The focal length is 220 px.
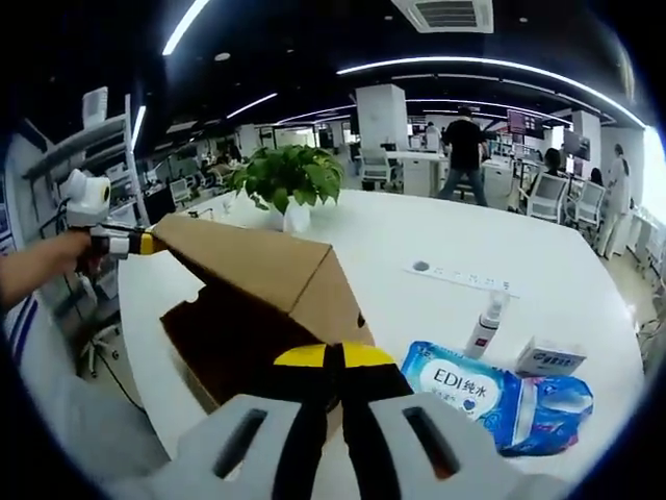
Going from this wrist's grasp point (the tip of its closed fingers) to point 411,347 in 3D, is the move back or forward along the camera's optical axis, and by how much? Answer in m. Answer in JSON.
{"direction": "forward", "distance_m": 0.123}

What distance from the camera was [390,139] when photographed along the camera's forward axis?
4.809 m

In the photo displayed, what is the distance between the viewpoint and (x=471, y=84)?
343.2 cm

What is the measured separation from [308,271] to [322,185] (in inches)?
23.35

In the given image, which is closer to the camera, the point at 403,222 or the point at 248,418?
the point at 248,418

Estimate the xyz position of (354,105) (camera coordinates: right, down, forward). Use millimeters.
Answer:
(559, -3849, 5110)

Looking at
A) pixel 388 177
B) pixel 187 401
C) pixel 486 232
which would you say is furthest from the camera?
pixel 388 177

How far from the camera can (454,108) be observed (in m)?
4.712

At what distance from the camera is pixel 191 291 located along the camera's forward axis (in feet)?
1.548

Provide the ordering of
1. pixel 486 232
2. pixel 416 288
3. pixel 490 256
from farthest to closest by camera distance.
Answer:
pixel 486 232, pixel 490 256, pixel 416 288

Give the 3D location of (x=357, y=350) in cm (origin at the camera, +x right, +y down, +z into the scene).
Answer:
(1.2, 5.2, 9.9)

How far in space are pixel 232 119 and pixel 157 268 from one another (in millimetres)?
6874

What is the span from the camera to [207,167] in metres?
5.306

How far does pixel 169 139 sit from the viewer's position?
173.27 inches

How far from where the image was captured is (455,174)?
230.3 cm

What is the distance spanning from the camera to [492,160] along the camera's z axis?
2326 millimetres

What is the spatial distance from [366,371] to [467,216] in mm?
828

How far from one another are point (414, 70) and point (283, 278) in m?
5.425

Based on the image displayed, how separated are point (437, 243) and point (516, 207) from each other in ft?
8.070

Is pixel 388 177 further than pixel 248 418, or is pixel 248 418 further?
pixel 388 177

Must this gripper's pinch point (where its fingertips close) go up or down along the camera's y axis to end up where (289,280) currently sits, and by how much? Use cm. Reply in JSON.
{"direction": "up", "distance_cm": 4.0}

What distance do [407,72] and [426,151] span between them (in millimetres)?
1993

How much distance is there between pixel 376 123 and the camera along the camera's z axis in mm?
4828

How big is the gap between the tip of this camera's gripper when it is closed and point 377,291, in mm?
308

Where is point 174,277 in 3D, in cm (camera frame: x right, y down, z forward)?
(-48.7, 9.6, 53.4)

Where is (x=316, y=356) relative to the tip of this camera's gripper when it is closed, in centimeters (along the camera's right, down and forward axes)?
(-1.9, -0.4, -3.5)

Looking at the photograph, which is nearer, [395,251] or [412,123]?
[395,251]
